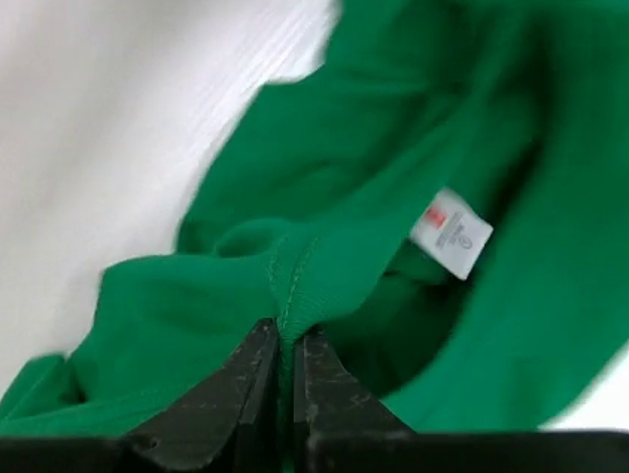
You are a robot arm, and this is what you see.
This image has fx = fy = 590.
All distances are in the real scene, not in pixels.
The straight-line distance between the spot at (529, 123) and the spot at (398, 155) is 6 centimetres.
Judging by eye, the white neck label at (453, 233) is 25 centimetres from the camera.
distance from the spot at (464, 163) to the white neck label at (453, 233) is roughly 3 centimetres
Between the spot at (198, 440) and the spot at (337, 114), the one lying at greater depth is the spot at (337, 114).
